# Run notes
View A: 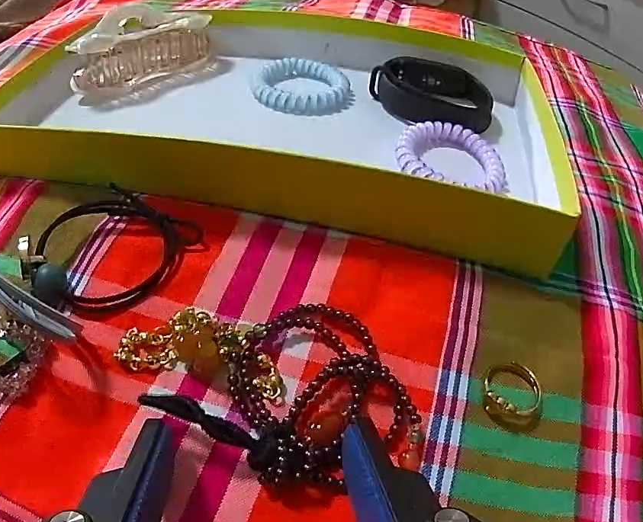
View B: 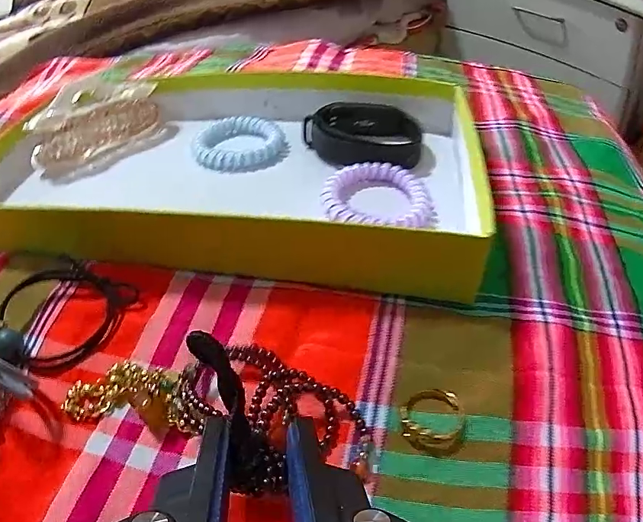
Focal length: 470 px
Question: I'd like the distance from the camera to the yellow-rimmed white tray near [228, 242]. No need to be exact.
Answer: Roughly 18 centimetres

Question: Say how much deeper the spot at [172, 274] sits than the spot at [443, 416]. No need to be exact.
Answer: Roughly 5 centimetres

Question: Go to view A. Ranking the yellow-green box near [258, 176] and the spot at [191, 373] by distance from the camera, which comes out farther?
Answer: The yellow-green box near [258, 176]

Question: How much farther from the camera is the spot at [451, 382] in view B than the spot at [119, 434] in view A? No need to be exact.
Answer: 3 centimetres

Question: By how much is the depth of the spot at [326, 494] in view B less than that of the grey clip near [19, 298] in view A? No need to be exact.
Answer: 3 centimetres

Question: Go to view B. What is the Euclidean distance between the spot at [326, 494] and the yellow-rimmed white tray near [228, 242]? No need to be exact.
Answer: Roughly 11 centimetres

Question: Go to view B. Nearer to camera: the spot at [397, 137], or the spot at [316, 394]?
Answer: The spot at [316, 394]

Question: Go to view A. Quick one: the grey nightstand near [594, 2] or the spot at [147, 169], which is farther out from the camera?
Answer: The grey nightstand near [594, 2]

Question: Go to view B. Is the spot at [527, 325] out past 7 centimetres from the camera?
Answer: Yes

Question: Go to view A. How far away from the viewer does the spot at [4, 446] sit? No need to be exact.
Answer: Roughly 11 centimetres

